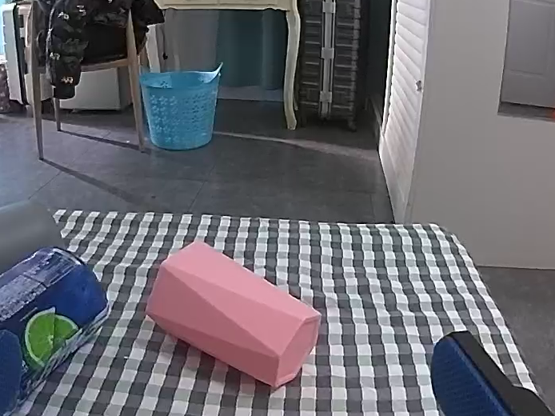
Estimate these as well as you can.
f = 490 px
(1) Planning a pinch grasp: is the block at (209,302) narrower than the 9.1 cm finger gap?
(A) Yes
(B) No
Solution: (A) Yes
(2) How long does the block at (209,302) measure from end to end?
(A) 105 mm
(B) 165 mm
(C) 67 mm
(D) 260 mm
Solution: (A) 105 mm
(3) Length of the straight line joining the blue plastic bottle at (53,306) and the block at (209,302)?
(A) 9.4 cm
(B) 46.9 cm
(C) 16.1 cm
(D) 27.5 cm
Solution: (A) 9.4 cm
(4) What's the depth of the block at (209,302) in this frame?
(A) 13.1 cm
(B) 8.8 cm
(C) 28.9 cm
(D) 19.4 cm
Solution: (C) 28.9 cm
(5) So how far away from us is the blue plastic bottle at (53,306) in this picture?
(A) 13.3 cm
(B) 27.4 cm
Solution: (B) 27.4 cm
